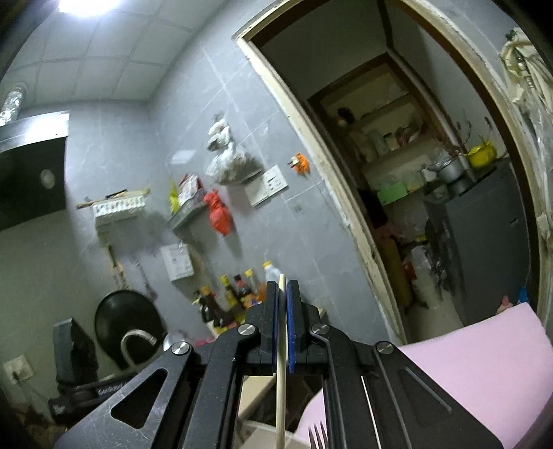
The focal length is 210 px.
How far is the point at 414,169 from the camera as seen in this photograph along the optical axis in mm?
1524

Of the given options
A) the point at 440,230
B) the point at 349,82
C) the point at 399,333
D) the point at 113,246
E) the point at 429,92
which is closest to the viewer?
the point at 399,333

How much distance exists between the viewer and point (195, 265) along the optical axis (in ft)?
3.31

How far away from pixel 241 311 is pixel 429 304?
1416 mm

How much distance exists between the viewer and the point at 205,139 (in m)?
0.86

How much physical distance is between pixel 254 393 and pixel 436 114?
2.06 metres

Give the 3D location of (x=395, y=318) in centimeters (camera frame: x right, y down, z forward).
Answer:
(42.5, 31.0, 64.1)

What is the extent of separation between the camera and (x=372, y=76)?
1.42 meters

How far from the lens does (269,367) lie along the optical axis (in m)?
0.07

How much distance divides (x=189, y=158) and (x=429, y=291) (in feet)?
5.95

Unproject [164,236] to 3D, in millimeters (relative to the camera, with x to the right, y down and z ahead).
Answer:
(-556, 16, 936)

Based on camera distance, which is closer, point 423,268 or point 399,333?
point 399,333

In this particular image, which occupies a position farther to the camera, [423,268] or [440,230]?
[423,268]

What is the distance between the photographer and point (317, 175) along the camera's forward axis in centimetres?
66.0

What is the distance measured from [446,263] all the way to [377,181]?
0.94 meters

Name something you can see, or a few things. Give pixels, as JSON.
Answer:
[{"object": "pink cloth", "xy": [484, 366]}, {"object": "pale chopstick", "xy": [280, 363]}]

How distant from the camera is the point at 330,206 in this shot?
0.66 metres

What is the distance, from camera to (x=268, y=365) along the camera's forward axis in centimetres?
6.5
